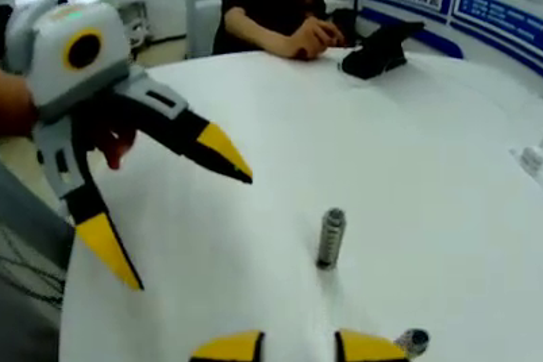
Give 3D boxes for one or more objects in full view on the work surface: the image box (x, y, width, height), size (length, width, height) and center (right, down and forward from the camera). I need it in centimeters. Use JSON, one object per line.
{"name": "silver metal cylinder", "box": [316, 208, 30, 61], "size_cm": [1.4, 0.9, 5.6], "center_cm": [4.0, 4.4, 18.9]}

